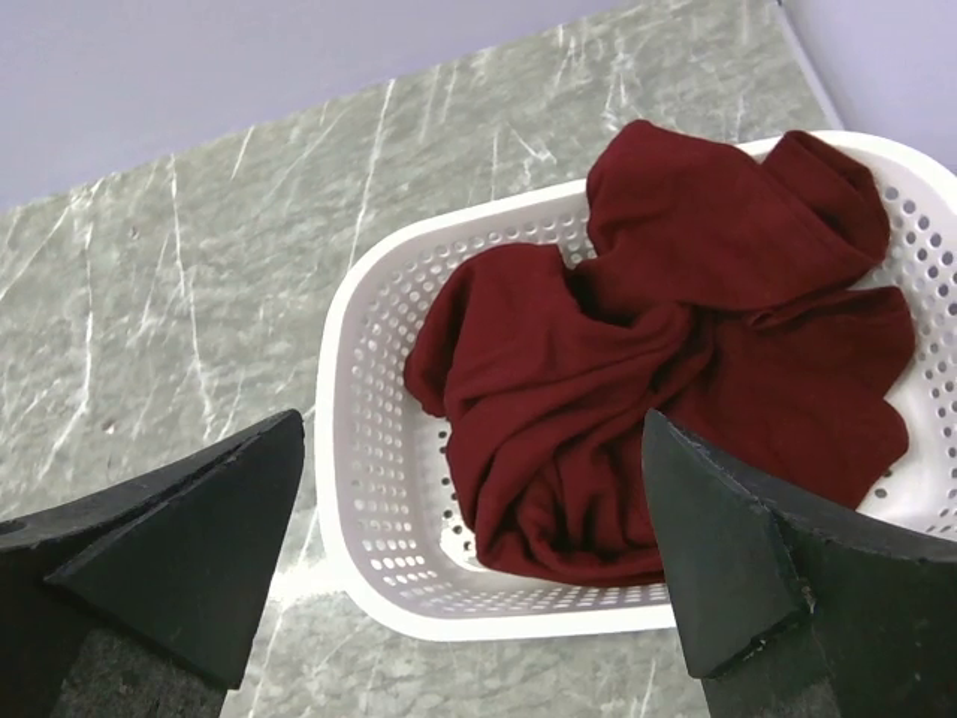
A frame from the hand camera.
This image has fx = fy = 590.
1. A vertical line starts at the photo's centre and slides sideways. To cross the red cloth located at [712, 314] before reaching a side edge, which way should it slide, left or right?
right
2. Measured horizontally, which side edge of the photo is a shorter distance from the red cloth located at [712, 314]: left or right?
right
